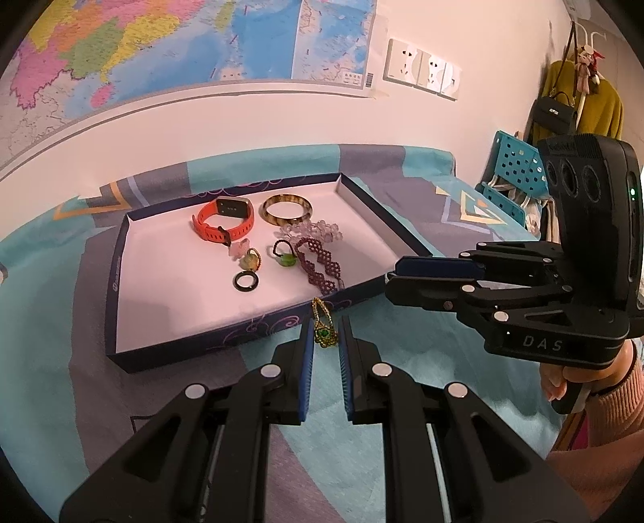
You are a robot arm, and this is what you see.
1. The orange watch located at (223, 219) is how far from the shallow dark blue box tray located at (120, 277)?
The orange watch located at (223, 219) lies at a distance from the shallow dark blue box tray located at (120, 277) of about 142 mm.
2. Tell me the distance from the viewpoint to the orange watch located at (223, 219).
The orange watch located at (223, 219) lies at roughly 279 mm from the camera.
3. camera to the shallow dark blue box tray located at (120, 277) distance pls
The camera depth at the shallow dark blue box tray located at (120, 277) is 176 mm.
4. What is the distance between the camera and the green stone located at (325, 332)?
Seen from the camera, the green stone located at (325, 332) lies at a depth of 131 mm.
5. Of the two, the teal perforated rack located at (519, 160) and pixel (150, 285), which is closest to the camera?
In the comparison between the teal perforated rack located at (519, 160) and pixel (150, 285), the closer to the camera is pixel (150, 285).
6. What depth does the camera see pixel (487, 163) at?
Pixel (487, 163) has a depth from the camera of 730 mm.
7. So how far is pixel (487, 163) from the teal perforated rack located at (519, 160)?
The segment joining pixel (487, 163) and the teal perforated rack located at (519, 160) has a length of 141 mm.
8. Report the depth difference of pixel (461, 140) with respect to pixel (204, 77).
The range offset of pixel (461, 140) beyond pixel (204, 77) is 339 mm.
